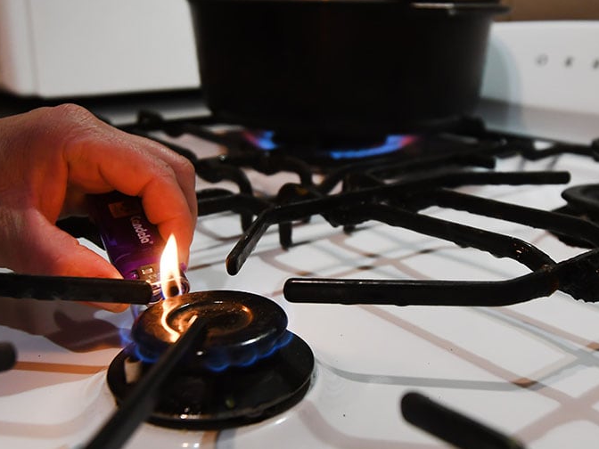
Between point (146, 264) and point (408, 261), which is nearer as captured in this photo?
point (146, 264)

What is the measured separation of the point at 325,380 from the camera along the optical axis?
312 millimetres

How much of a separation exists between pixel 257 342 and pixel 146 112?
602 millimetres

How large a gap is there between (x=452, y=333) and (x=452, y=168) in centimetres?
35

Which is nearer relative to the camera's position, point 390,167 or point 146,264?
point 146,264

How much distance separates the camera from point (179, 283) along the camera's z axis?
0.35 m

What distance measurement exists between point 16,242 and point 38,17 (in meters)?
0.61

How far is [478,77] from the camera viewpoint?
701 mm

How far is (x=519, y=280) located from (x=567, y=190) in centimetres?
27

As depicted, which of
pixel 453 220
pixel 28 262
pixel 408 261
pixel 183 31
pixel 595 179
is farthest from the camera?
pixel 183 31

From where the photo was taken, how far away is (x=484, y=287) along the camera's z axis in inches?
11.9

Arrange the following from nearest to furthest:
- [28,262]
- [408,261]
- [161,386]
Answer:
[161,386] → [28,262] → [408,261]

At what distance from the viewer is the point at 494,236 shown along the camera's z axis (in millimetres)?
378

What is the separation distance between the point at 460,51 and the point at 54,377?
49cm

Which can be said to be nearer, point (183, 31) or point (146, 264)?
point (146, 264)

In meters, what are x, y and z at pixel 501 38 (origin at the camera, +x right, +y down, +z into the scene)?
(0.25, -0.23, 0.82)

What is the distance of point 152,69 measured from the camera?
0.97 metres

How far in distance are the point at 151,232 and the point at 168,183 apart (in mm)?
29

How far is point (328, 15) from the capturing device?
60 cm

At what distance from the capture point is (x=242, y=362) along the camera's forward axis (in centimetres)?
29

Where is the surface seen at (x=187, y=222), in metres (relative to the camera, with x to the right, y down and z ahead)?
(-0.06, 0.00, 0.40)

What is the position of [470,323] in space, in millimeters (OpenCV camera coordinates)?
(93, 54, 369)

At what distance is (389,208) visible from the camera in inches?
17.5
